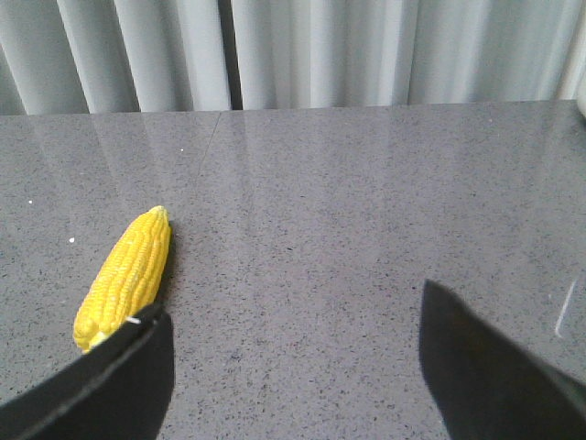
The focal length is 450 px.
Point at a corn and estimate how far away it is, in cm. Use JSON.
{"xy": [124, 286], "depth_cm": 35.4}
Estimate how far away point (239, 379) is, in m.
0.34
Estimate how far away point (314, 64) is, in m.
0.71
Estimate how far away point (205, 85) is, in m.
0.74
